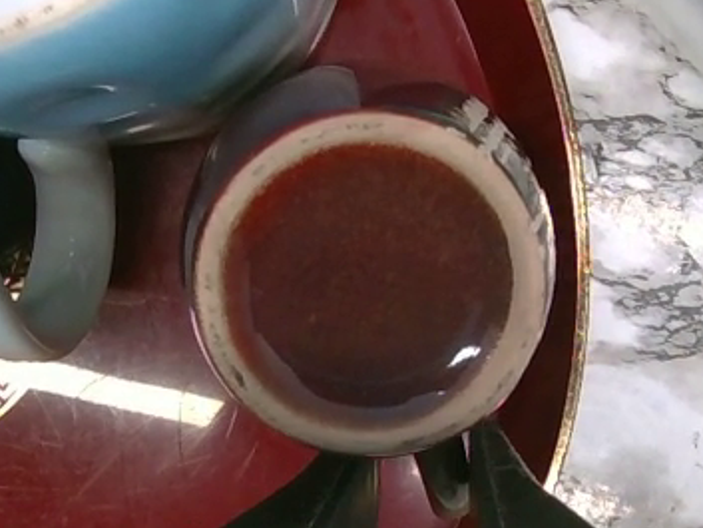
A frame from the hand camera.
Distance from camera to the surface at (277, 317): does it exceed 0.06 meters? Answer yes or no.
Yes.

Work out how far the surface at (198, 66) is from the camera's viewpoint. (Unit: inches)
~4.1 inches.

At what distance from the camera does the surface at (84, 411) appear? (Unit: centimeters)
~18.7 centimeters.

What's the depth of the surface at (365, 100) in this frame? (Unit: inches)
~3.8 inches.

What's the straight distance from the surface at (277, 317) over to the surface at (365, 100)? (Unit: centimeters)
~2.8 centimeters.

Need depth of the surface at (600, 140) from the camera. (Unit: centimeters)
~17.9 centimeters.

